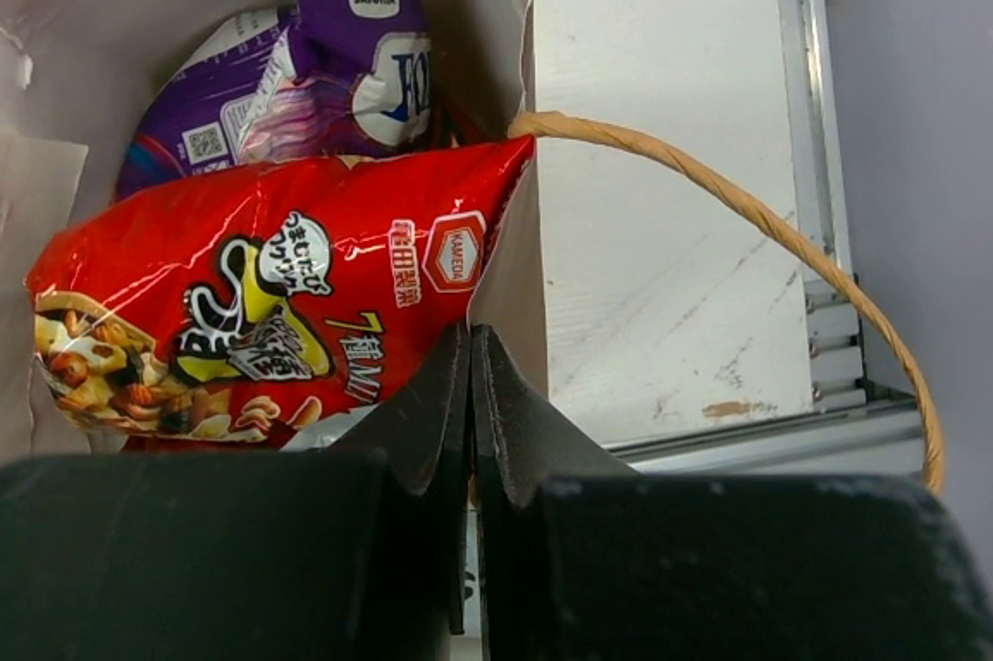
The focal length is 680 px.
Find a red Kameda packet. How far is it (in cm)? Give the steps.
Location: (246, 303)
Edges: (35, 332), (478, 281)
Size in pixels = √((478 - 35)² + (332 - 281)²) = 446 px
Real size ≈ 9.6 cm
Depth = focal length · real size / size in pixels = 680 · 9.6 / 446 = 14.6 cm
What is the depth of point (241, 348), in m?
0.146
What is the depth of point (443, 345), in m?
0.129
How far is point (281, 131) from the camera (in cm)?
19.4
